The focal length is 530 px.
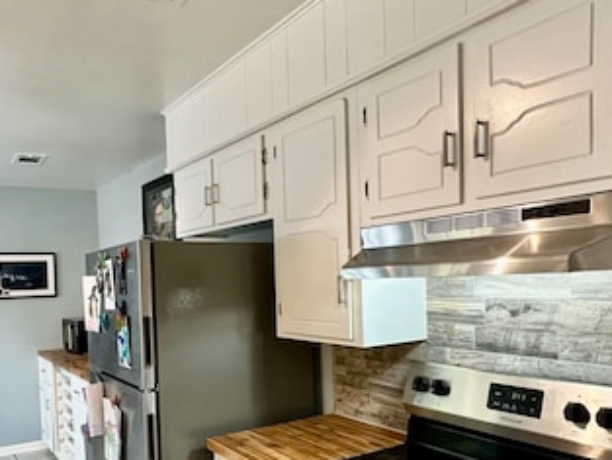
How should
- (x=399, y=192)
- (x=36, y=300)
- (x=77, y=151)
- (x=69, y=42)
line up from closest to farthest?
(x=399, y=192)
(x=69, y=42)
(x=77, y=151)
(x=36, y=300)

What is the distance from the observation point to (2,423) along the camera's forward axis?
13.9ft

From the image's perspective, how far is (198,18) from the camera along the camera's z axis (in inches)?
78.2

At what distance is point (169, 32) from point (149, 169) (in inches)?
85.2

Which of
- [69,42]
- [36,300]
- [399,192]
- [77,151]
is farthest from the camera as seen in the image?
[36,300]

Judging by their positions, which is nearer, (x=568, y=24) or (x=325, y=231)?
(x=568, y=24)

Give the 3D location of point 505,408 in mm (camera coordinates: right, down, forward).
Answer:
(566, 529, 1597)

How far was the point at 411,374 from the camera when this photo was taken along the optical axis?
1883 mm

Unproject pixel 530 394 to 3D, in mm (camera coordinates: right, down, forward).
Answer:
(614, 472, 1555)

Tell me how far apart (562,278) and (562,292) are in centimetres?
4

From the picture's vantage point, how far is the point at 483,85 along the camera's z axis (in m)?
1.46

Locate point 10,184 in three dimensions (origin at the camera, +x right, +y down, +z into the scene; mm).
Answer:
(-2712, -415, 4542)

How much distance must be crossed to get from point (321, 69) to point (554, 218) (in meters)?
0.93

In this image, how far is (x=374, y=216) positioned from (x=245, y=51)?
987 mm

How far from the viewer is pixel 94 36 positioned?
2.02 m

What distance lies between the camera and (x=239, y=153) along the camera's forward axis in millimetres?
2321

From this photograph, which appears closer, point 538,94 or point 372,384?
point 538,94

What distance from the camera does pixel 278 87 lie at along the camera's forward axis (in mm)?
2092

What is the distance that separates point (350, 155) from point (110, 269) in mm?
1046

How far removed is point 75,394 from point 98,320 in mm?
1485

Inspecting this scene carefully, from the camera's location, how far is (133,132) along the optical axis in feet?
10.7

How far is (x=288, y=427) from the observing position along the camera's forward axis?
6.77 ft

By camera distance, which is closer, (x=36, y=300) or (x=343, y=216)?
(x=343, y=216)
